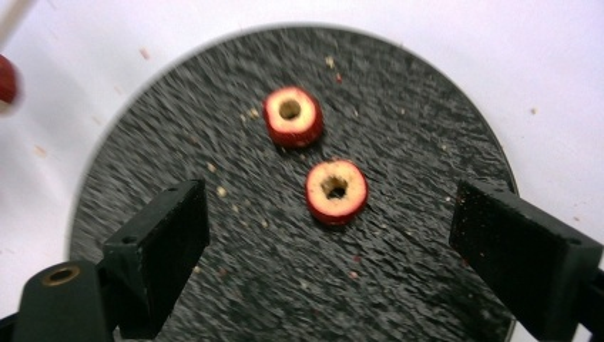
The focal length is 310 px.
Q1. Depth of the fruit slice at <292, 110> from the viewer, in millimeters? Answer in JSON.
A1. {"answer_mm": 156}

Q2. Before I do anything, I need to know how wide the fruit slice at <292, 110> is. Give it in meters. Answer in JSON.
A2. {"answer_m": 0.026}

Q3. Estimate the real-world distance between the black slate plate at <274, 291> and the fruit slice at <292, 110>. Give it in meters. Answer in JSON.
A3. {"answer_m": 0.088}

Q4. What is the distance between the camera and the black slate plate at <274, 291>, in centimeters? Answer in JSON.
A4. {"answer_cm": 14.3}

